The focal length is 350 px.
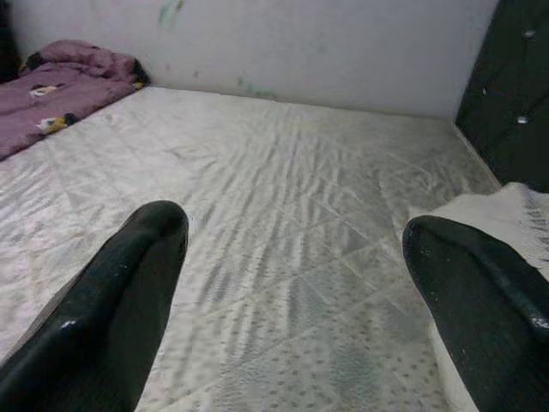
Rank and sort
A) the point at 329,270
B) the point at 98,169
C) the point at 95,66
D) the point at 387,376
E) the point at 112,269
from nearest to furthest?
1. the point at 112,269
2. the point at 387,376
3. the point at 329,270
4. the point at 98,169
5. the point at 95,66

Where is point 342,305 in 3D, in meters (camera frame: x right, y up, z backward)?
(0.112, -0.169, -0.587)

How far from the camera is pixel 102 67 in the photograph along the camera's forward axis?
4.570 ft

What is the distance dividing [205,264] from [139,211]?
563mm

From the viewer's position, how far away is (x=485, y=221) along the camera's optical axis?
1.881 ft

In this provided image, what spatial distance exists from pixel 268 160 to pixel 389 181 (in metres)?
0.338

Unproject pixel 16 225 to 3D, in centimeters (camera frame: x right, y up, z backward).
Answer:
(-52.3, -4.2, -70.3)

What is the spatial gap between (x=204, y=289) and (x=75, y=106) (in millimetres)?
936

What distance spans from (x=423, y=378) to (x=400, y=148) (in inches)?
30.50

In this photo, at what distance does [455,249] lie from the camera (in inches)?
3.07

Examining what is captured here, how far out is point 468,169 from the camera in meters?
1.017

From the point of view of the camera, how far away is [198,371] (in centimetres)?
47.3

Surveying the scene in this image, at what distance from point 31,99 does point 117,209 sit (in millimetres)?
759

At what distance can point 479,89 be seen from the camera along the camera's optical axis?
3.789 ft

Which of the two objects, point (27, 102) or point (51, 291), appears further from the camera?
point (27, 102)

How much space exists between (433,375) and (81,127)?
1.149m

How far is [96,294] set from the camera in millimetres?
61

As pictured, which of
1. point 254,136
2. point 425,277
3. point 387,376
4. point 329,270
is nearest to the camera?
point 425,277

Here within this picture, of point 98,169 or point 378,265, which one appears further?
point 98,169

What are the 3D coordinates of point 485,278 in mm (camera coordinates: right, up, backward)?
(41, -15, -69)

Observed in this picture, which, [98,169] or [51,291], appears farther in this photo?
[98,169]

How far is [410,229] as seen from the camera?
102 millimetres

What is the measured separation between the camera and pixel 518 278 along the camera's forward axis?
65 mm
